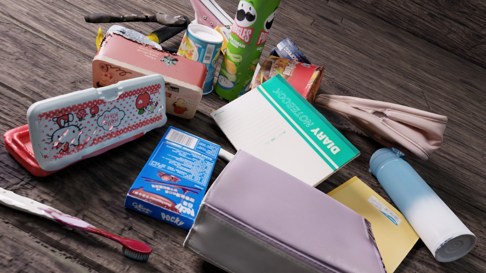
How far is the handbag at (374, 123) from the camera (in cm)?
70.0
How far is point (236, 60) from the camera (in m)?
0.764
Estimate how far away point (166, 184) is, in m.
0.456
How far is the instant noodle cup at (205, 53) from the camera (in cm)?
67.3
